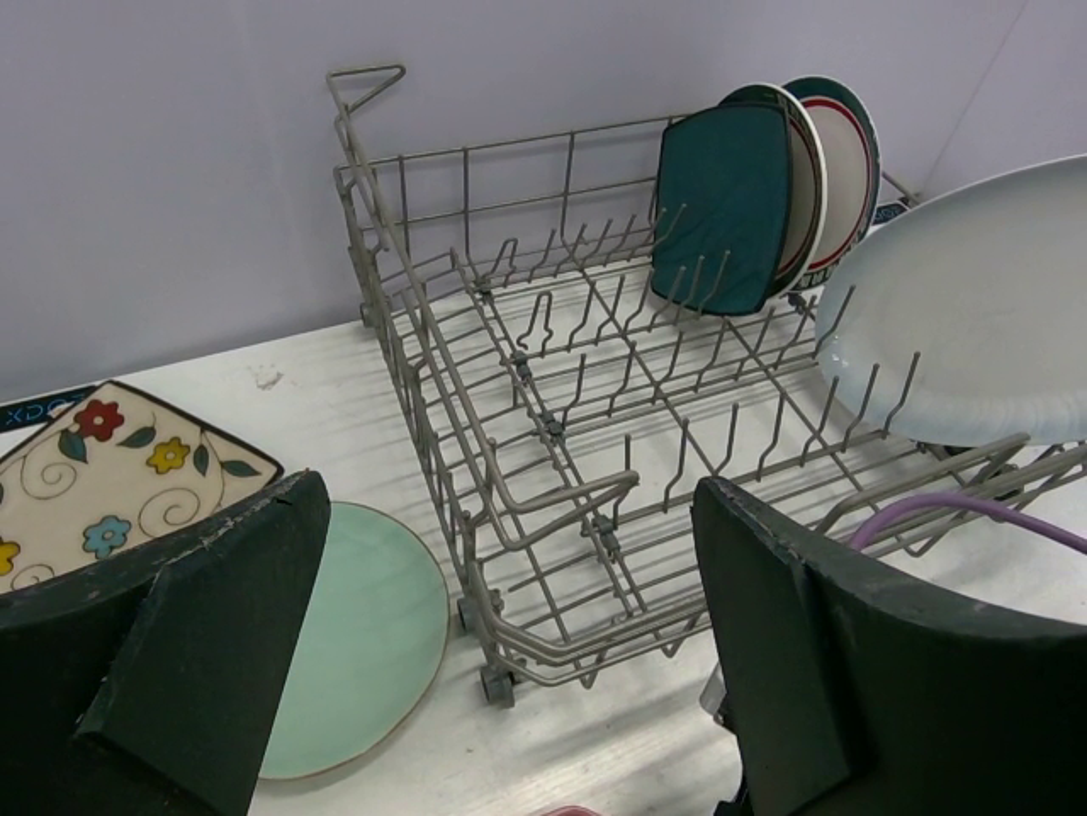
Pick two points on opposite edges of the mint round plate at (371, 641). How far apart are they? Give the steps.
True span ≈ 17.4 cm
Opposite edges: (337, 766), (401, 526)
Span in pixels = √((401 - 337)² + (766 - 526)²) = 248 px
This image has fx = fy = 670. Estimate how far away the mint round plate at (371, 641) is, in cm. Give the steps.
Depth = focal length × true span / span in pixels = 670 × 17.4 / 248 = 47.0 cm
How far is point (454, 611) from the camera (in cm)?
50.0
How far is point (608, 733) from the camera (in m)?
0.452
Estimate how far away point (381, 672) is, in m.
0.460
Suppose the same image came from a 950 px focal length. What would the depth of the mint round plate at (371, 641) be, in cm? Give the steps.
Depth = focal length × true span / span in pixels = 950 × 17.4 / 248 = 66.7 cm
